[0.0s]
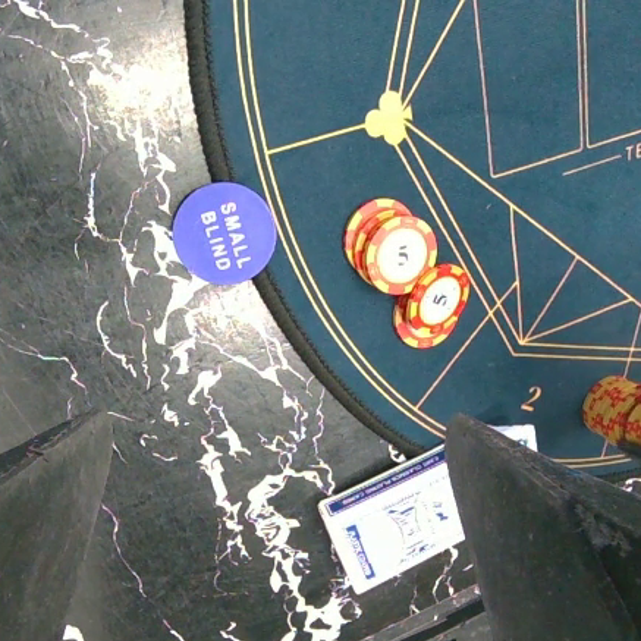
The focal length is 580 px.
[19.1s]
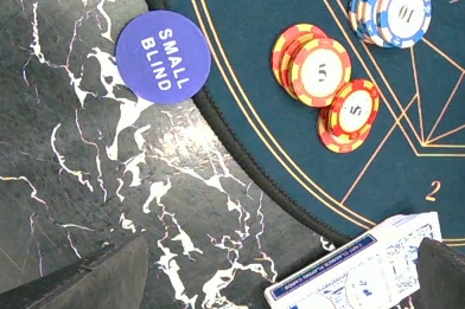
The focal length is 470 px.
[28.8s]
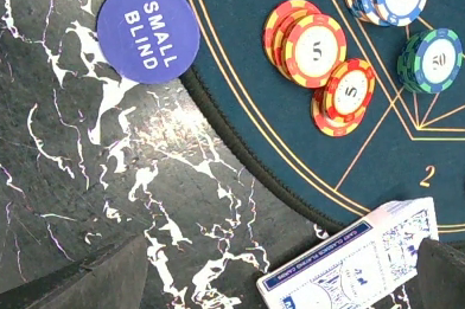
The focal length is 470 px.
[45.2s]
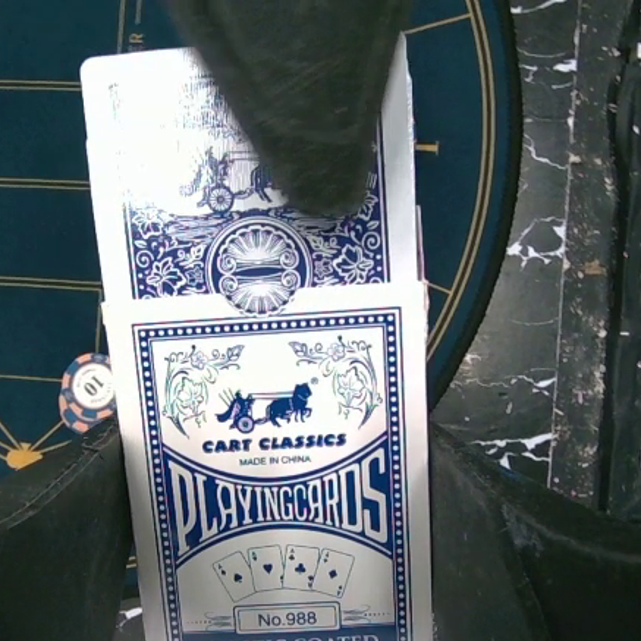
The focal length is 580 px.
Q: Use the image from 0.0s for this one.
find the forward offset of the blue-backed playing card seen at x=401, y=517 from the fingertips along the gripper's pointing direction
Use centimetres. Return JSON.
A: {"estimate_cm": 6.4}
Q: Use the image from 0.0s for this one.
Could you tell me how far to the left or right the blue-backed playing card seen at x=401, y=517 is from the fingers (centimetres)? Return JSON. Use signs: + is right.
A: {"right_cm": 7.1}
